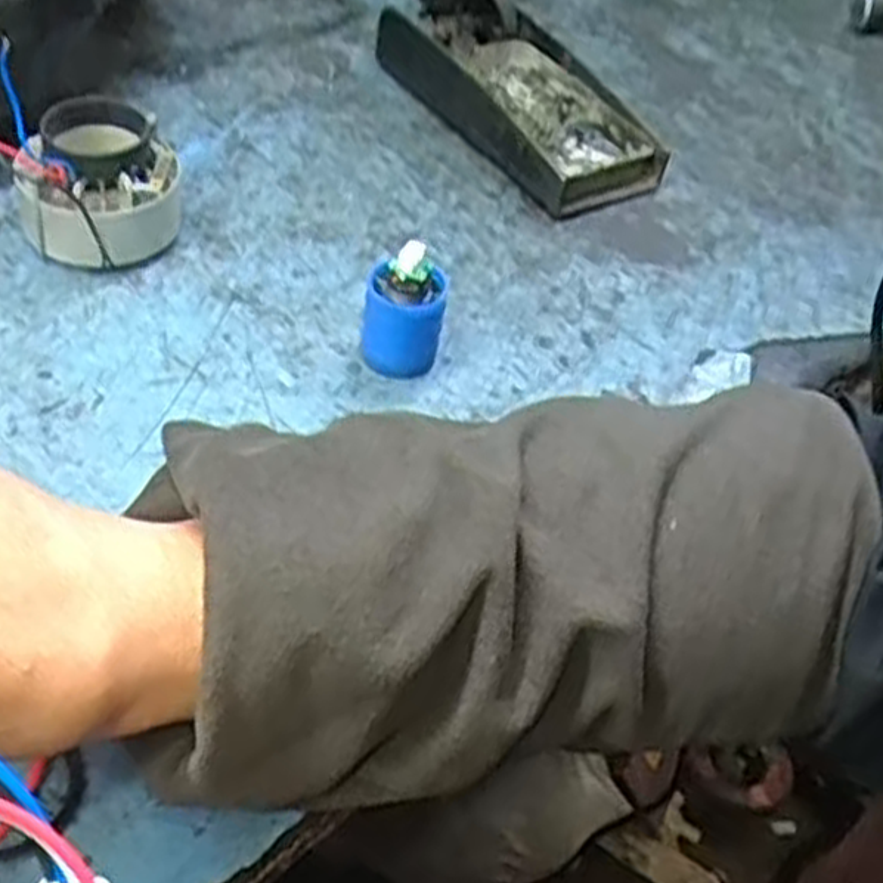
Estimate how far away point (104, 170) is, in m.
0.447
